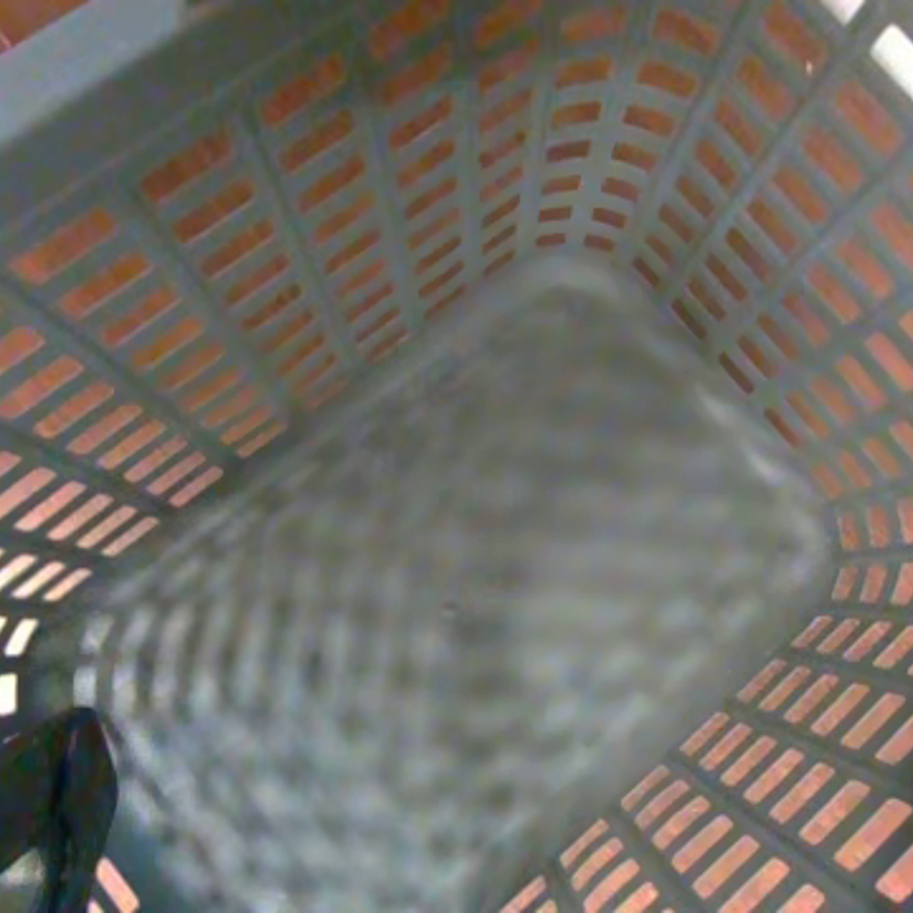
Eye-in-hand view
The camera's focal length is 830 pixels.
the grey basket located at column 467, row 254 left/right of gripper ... left
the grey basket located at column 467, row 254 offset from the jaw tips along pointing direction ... 12in
